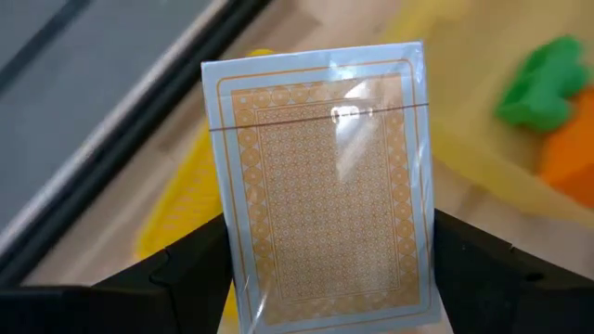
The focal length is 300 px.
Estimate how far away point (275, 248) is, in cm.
8.6
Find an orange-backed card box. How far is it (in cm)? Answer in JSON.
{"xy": [325, 186], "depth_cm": 8.5}
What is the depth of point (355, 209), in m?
0.09
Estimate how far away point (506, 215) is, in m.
0.23
